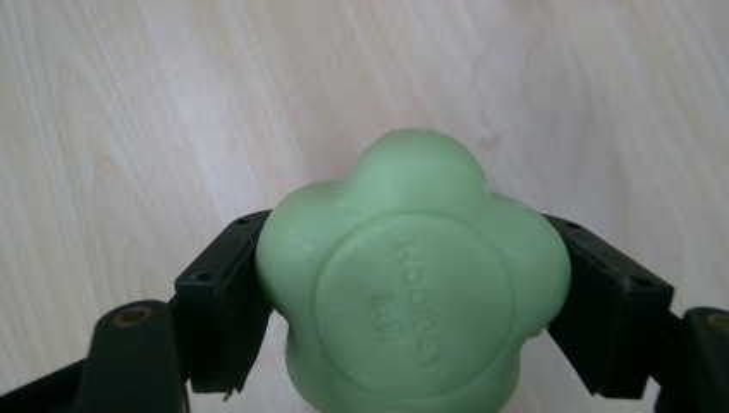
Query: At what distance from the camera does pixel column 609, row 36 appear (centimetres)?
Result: approx. 14.3cm
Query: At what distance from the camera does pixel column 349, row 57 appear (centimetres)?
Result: approx. 14.7cm
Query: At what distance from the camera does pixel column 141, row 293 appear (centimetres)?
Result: approx. 14.4cm
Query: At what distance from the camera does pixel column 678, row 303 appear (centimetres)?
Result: approx. 13.7cm
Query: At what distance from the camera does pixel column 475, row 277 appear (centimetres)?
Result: approx. 6.4cm
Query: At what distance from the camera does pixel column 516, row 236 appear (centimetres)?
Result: approx. 6.8cm
